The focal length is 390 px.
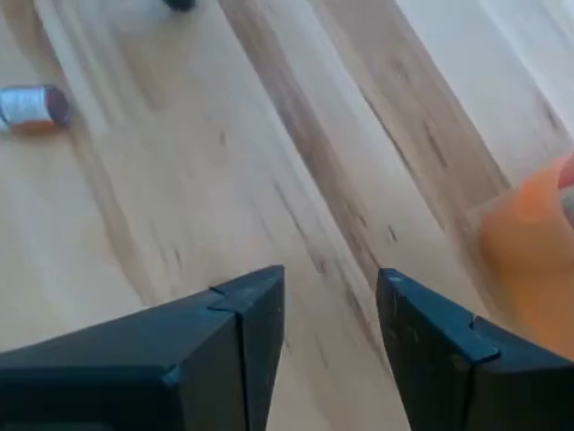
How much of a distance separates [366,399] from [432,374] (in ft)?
0.367

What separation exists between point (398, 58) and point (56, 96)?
173 mm

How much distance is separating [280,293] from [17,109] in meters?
0.164

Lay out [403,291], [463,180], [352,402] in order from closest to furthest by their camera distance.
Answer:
1. [403,291]
2. [352,402]
3. [463,180]

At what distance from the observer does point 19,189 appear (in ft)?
0.622

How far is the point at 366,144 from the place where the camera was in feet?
0.638

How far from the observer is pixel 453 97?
0.656 feet

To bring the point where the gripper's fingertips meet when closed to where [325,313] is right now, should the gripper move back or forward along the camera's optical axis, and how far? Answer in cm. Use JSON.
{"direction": "forward", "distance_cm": 6.9}

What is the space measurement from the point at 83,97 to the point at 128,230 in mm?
74

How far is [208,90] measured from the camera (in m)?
0.201

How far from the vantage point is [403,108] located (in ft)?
0.652

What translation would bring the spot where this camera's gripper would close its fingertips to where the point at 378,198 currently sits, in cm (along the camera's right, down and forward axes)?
(3.1, -2.7, 8.0)

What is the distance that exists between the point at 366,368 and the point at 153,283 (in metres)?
0.105

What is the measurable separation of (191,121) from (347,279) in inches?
4.32

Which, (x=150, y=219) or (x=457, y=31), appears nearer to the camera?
(x=150, y=219)

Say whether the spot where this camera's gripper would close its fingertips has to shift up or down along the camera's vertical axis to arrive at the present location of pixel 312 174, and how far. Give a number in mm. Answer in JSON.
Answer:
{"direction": "up", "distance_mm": 39}

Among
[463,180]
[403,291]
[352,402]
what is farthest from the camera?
[463,180]

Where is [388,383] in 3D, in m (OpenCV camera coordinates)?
(0.045, 0.075, 0.172)

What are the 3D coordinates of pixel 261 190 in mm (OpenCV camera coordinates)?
(-12, -12, 190)

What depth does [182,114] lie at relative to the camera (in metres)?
0.198

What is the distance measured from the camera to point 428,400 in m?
0.074

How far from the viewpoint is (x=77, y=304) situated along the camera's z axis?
179 millimetres

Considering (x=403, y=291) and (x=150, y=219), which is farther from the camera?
(x=150, y=219)

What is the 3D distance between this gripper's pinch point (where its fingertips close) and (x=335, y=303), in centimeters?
7.4

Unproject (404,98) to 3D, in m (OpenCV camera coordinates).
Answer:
(0.061, -0.061, 0.200)

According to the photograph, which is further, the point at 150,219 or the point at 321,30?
the point at 321,30

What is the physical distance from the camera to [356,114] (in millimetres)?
198
